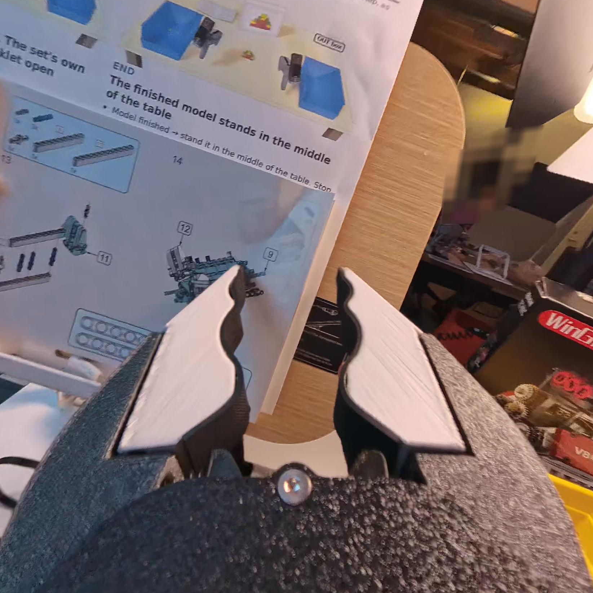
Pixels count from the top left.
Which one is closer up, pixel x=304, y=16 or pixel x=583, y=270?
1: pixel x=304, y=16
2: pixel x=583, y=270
1
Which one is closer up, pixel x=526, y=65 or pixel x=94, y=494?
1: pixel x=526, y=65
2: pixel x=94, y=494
2
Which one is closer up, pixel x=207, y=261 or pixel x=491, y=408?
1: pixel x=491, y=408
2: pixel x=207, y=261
1
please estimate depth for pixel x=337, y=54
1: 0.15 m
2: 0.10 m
1
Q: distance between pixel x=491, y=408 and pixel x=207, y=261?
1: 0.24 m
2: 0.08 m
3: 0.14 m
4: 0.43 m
3
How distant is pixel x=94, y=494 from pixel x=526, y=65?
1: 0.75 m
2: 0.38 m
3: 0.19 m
2
